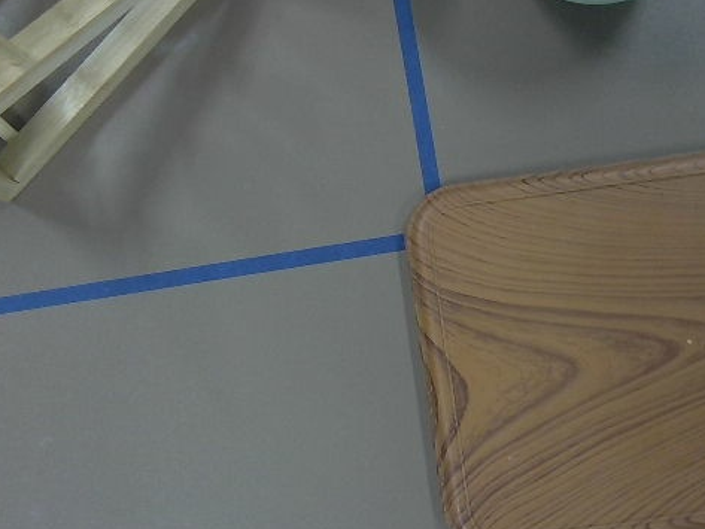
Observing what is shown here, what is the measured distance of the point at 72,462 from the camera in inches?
16.34

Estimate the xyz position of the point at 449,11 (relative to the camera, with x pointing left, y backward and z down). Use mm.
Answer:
(-60, -424, -156)

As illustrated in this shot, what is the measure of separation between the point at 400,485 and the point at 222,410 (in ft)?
0.371

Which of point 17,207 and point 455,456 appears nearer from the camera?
point 455,456

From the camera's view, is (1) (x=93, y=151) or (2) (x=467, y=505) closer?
(2) (x=467, y=505)

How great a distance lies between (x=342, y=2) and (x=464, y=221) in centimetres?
15.6

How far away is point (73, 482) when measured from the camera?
414 mm

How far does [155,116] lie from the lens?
1.398 ft

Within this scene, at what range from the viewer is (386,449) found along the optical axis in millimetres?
409

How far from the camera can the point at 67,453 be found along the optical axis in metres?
0.415

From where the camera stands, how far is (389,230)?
1.368 ft

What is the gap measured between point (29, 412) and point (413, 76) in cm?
30.7

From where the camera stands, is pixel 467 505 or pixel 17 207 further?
pixel 17 207

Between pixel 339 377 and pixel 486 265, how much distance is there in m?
0.109

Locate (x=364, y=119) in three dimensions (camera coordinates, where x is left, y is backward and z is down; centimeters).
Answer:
(-0.7, -42.1, -8.8)

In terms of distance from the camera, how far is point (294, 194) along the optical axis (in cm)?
42.0

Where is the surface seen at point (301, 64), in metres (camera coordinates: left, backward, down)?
(0.031, -0.425, -0.123)

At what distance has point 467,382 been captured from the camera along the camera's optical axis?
1.307 feet

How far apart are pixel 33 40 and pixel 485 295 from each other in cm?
27.6

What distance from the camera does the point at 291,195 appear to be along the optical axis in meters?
0.420

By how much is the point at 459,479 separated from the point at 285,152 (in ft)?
0.714
